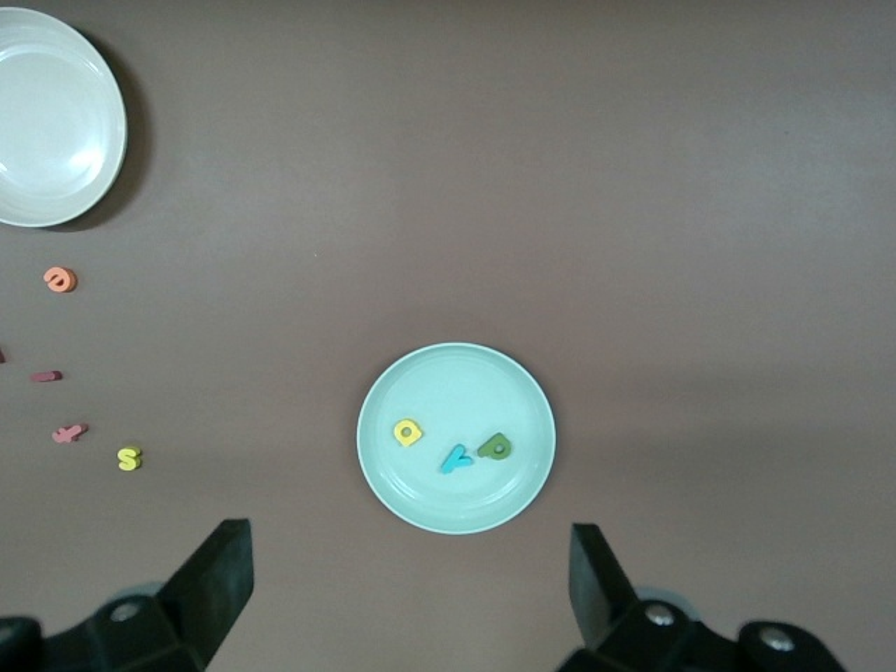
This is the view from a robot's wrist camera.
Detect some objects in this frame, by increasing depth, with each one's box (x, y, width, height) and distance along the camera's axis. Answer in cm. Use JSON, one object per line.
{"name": "white plate", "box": [0, 8, 126, 219], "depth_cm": 53.1}
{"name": "turquoise plate", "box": [357, 343, 199, 192], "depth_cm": 55.9}

